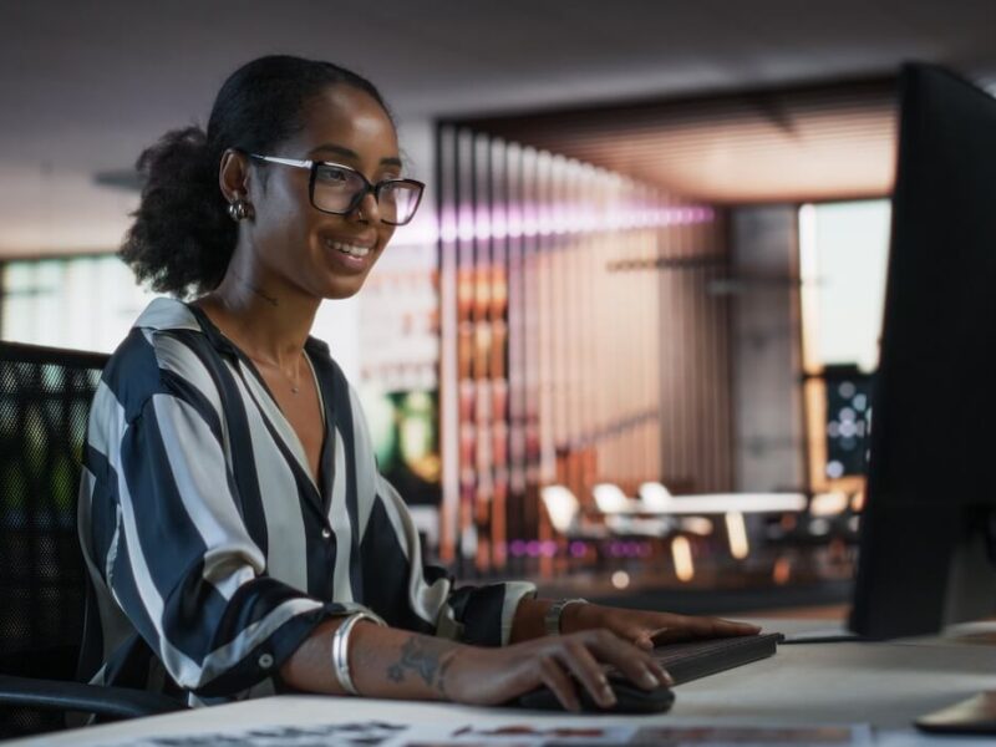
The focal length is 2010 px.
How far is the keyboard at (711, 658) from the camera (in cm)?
165.2
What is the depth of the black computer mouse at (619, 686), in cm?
140.2
